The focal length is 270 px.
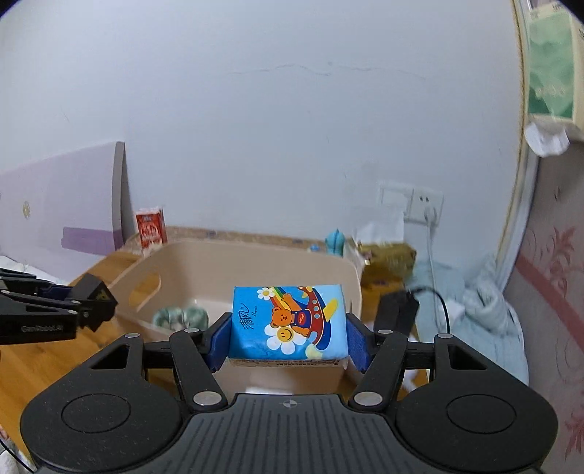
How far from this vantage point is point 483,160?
1.811ft

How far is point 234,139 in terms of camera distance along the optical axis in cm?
66.9

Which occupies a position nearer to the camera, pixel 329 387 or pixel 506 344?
pixel 329 387

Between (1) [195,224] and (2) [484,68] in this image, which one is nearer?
(2) [484,68]

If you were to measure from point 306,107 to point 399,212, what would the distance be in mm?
341

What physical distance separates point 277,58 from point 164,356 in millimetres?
709

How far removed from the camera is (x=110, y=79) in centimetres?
62.8

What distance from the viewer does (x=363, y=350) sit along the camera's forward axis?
10.0 centimetres

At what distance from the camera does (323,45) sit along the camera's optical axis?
0.516 m

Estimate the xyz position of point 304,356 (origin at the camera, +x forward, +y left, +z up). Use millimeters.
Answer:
(122, -6, -47)

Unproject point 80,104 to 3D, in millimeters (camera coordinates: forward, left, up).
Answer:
(682, 807, 584)

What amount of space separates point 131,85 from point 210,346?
36.55 inches

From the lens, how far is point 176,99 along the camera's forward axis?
64.0cm

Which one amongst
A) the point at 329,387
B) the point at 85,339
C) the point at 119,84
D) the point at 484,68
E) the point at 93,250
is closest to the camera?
the point at 329,387

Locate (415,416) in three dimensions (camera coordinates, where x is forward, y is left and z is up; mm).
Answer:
(48, -27, -35)

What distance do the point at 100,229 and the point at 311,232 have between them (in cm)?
71.3

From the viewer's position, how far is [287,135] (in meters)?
0.641

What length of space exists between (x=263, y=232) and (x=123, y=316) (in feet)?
1.816

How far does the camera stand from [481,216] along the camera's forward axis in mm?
615

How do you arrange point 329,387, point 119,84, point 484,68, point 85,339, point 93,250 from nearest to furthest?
point 329,387
point 85,339
point 484,68
point 119,84
point 93,250

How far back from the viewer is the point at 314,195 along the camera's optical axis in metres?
0.698

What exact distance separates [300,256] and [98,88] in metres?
0.958

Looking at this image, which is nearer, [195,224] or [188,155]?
[188,155]
